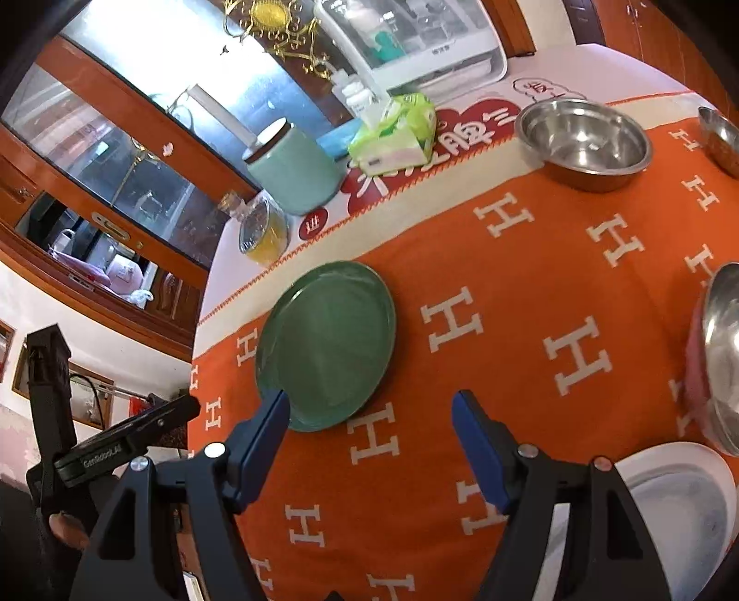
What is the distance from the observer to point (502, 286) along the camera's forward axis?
21.5 cm

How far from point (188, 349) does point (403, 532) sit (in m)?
1.245

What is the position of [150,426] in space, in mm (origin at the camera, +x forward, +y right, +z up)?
(132, -144, -70)

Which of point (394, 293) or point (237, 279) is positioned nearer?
point (394, 293)

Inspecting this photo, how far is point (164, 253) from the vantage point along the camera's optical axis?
69.8 centimetres

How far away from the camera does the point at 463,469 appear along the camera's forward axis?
0.174 meters

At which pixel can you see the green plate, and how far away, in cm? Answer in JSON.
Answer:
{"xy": [326, 345], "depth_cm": 28.1}

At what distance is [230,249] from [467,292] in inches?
20.00

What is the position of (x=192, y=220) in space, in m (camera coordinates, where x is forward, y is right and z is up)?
(0.669, -0.522, 0.285)

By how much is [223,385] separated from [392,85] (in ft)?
1.748

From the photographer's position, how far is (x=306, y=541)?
0.667 feet

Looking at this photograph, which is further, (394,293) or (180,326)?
(180,326)

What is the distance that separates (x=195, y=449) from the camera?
1.131ft

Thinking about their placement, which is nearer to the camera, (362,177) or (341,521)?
(341,521)

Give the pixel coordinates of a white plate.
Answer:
(684, 499)

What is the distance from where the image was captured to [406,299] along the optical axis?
10.20 inches

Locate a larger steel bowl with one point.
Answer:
(584, 139)

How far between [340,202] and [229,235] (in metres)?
0.349

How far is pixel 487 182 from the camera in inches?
10.41

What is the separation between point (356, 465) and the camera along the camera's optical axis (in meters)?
0.216
